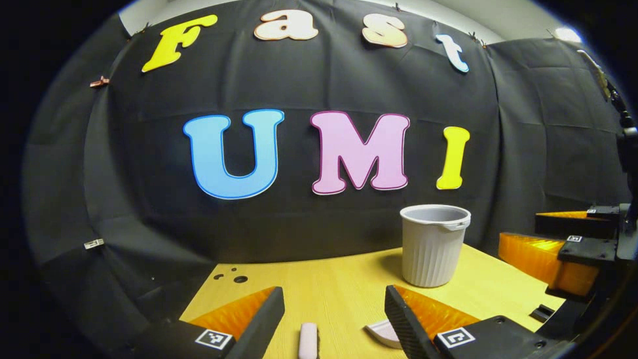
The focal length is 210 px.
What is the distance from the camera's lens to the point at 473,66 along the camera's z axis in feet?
2.438

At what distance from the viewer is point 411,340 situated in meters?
0.068

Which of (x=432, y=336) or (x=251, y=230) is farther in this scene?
(x=251, y=230)

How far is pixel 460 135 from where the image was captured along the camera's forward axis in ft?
2.593

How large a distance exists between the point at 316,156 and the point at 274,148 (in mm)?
148

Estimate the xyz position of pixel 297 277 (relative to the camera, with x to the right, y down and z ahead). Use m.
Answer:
(-0.083, 0.388, 0.661)

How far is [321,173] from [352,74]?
0.438 metres

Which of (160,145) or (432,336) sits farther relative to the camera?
(160,145)

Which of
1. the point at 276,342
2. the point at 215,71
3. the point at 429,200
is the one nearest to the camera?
the point at 276,342

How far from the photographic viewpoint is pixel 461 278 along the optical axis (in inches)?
20.07

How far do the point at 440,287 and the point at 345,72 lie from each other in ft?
2.953

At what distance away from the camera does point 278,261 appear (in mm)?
766

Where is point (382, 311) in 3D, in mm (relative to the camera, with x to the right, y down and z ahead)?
(164, 396, 434)

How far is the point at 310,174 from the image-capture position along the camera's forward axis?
2.370 feet

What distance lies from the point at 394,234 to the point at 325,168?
437mm

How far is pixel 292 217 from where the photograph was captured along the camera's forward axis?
28.97 inches

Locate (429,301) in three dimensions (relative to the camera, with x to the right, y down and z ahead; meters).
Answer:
(0.069, 0.087, 0.098)

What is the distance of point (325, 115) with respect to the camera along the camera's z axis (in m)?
0.695

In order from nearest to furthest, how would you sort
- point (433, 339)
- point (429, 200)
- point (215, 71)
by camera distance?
1. point (433, 339)
2. point (215, 71)
3. point (429, 200)

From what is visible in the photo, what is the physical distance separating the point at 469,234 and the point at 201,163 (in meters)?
1.292

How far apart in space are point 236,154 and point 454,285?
0.873 meters

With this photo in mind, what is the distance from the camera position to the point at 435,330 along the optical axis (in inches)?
2.56

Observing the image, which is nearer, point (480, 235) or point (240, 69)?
point (240, 69)
